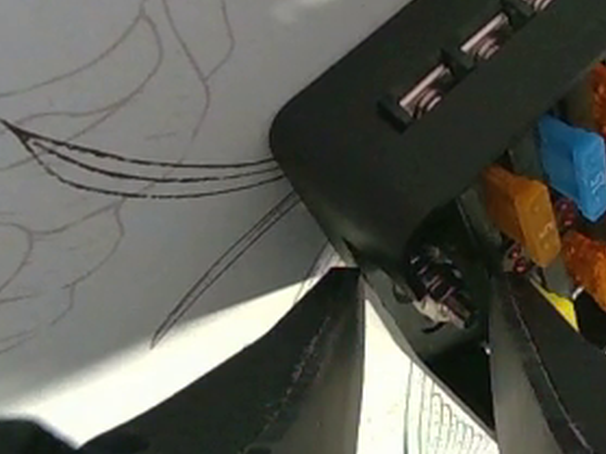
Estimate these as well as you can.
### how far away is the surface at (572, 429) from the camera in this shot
0.076 meters

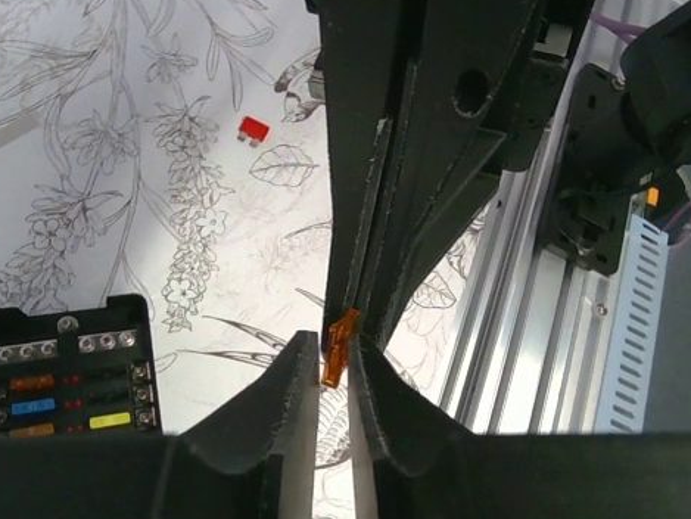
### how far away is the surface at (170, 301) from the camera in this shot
0.351 meters

